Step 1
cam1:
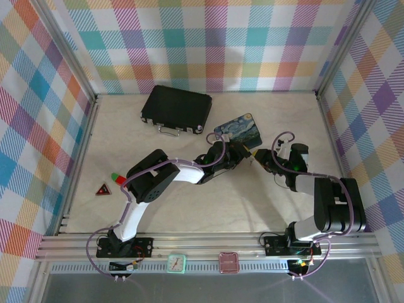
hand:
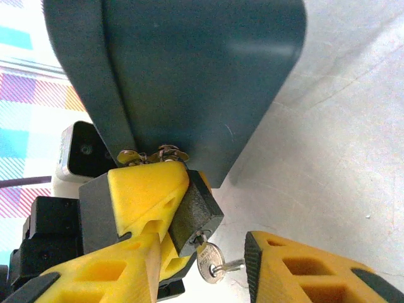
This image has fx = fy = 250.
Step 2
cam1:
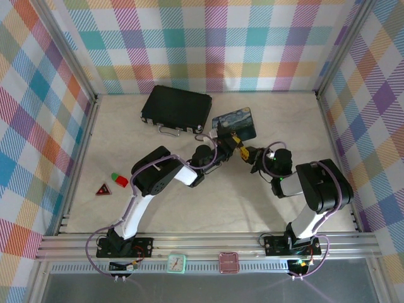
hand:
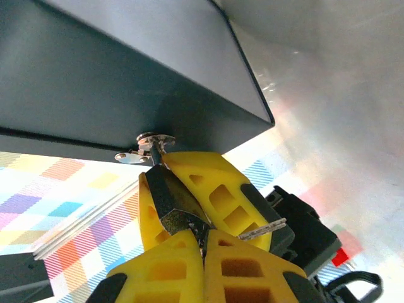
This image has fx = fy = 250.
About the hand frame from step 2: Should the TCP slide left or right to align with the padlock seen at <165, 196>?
left
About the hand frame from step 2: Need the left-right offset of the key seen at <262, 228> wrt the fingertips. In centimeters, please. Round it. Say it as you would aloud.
right: three centimetres
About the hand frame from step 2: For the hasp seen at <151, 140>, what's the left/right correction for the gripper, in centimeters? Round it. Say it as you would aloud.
left: three centimetres
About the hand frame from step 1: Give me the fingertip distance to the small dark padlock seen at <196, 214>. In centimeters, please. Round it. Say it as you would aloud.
two centimetres
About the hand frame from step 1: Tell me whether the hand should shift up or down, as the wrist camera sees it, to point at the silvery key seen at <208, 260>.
down
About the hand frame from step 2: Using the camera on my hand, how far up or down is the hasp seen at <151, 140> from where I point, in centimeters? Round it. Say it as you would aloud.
up: two centimetres
